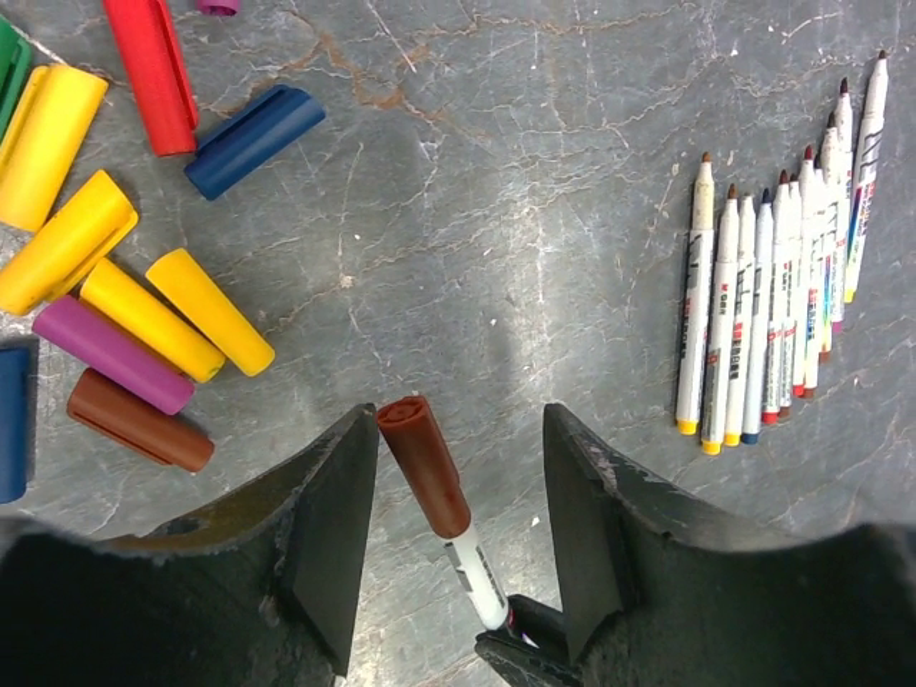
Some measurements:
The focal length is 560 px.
the magenta cap seen at <65, 322> width across: 1.1 cm
estimated depth of the brown pen cap seen at <100, 404>: 15.0 cm
the brown pen cap seen at <100, 404> estimated length: 4.0 cm
lens-to-magenta cap seen at <65, 322> distance: 14.1 cm
